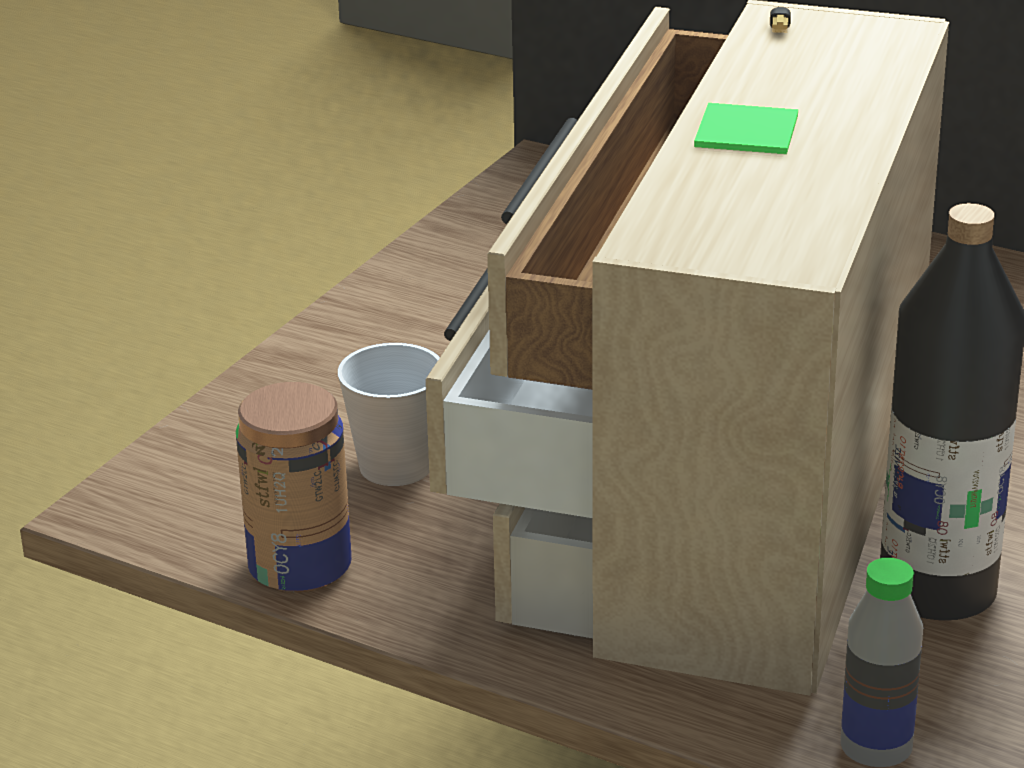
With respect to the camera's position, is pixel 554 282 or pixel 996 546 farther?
pixel 996 546

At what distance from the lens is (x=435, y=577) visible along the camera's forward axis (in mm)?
1790

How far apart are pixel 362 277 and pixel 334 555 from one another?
0.49 meters

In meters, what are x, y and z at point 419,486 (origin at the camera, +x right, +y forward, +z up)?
(-0.074, 1.897, -0.082)

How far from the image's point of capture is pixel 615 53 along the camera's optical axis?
234.5 cm

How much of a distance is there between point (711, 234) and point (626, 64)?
30.7 cm

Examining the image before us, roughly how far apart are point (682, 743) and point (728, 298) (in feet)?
1.04

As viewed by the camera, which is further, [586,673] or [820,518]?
[586,673]

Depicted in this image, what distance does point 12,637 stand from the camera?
2822mm

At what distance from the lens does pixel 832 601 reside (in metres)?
1.68

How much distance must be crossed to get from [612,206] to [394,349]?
0.23 meters

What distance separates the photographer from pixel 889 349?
179.4cm

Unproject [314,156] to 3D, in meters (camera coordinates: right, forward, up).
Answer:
(-0.329, 3.944, 0.379)

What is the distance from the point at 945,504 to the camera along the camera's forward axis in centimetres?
168.0

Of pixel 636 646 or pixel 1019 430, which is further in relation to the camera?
pixel 1019 430

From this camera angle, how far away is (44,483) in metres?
3.11

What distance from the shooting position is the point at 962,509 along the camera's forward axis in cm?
168.2
